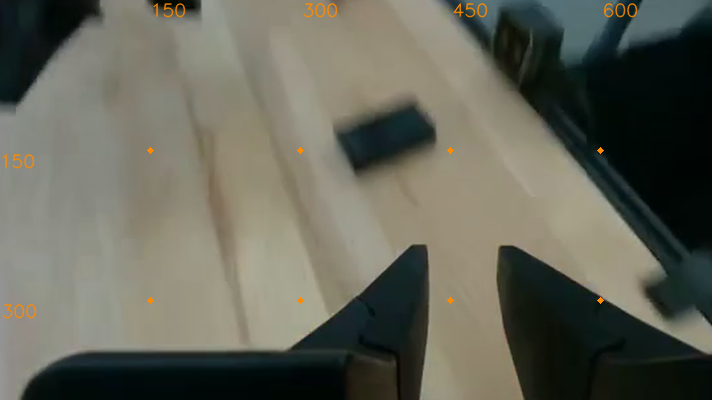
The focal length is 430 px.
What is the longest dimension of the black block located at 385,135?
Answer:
62 mm
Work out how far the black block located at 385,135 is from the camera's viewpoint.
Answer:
284 mm
